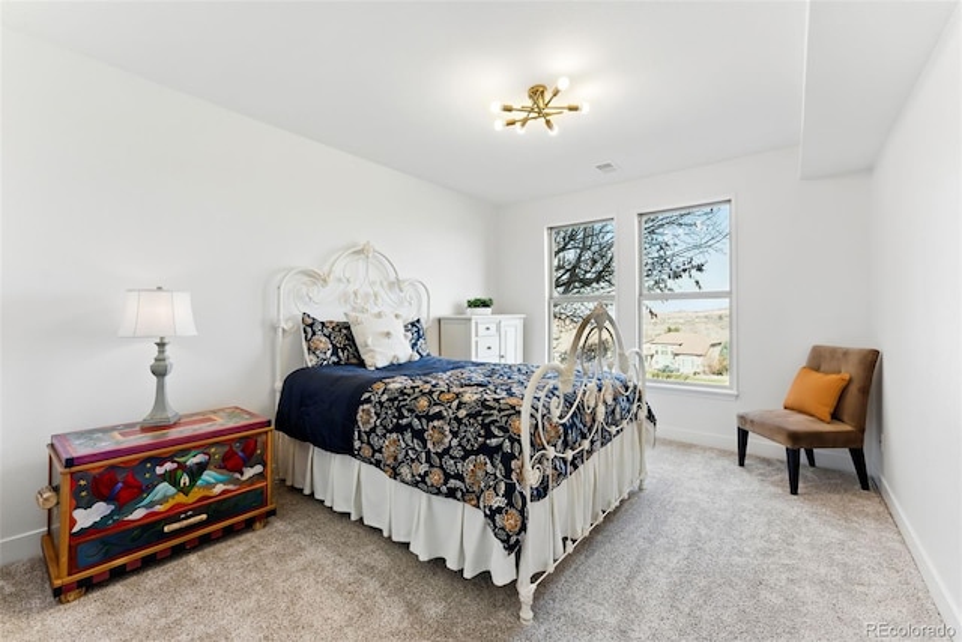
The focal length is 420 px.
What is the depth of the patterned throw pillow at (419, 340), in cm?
356.1
